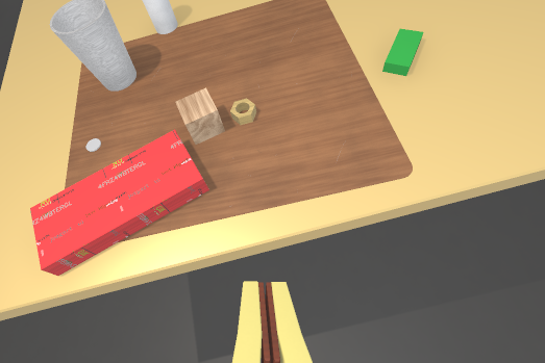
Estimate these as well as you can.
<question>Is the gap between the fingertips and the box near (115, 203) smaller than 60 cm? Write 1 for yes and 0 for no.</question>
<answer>1</answer>
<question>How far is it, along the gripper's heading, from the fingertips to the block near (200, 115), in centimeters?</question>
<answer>That'd be 25.1 cm.</answer>
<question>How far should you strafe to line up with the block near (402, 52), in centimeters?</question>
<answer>17.5 cm right.</answer>
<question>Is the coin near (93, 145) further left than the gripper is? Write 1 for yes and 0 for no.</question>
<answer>1</answer>
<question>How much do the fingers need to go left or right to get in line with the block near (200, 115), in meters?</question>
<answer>Roughly 0.050 m left for the block near (200, 115).</answer>
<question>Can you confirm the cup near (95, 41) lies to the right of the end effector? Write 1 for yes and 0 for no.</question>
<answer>0</answer>
